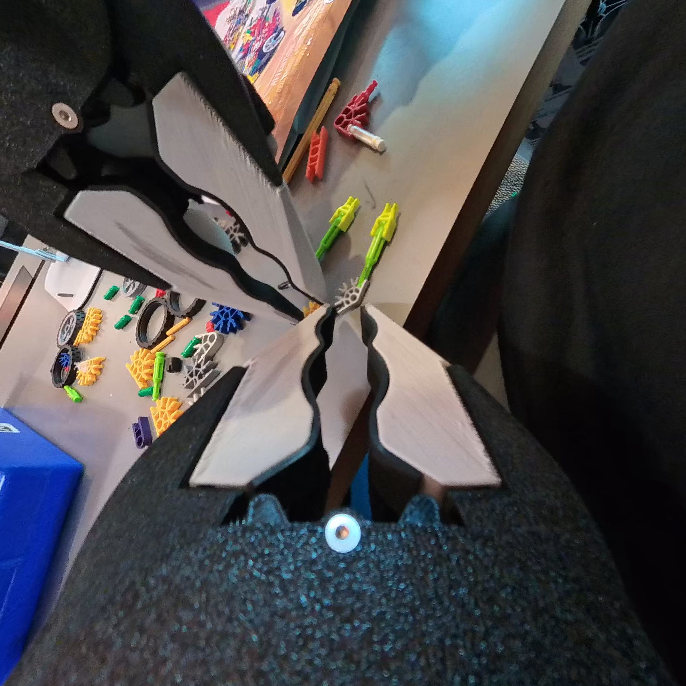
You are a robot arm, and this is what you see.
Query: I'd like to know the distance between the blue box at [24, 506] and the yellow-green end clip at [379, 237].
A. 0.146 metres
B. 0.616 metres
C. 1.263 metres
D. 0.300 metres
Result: D
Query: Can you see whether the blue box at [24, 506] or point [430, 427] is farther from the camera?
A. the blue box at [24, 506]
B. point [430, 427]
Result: A
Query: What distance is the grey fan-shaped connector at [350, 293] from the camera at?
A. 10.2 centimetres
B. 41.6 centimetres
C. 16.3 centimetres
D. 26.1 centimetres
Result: C
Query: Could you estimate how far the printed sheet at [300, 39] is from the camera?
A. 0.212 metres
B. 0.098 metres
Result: A
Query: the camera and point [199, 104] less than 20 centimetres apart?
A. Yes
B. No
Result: A
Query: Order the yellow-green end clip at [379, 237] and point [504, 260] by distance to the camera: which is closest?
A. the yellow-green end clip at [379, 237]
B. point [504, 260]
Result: B
